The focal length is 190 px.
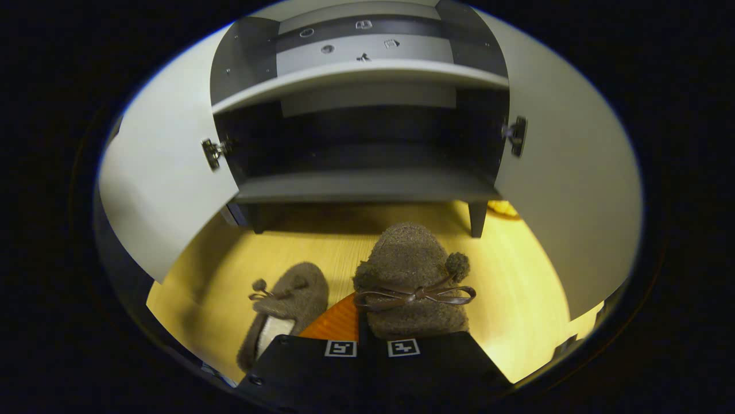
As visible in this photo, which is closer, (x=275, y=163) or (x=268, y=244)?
(x=268, y=244)

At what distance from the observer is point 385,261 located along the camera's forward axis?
0.139 metres

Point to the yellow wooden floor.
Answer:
(517, 288)

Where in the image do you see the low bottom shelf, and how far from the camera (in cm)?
(367, 187), 26.3 cm

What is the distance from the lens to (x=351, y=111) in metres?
0.428

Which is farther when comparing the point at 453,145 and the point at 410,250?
the point at 453,145

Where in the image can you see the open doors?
(166,189)

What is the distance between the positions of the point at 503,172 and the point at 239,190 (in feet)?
1.494

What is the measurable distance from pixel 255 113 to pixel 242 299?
17.49 inches

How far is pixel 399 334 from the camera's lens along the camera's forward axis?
8.2 cm

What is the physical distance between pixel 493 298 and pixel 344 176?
13.20 inches

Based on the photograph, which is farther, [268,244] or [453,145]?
[453,145]

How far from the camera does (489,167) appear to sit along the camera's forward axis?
9.86 inches

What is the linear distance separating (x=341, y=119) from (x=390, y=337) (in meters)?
0.530

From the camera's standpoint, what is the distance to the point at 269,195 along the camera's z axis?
267mm

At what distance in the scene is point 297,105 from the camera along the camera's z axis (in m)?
0.415

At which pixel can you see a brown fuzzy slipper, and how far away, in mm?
(408, 269), 129 mm

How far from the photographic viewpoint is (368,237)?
0.344 m

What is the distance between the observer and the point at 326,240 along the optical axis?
34.6 centimetres

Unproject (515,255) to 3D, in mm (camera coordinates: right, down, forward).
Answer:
(285, 95, 259)

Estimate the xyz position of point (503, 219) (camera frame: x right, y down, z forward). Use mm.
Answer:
(315, 20, 342)
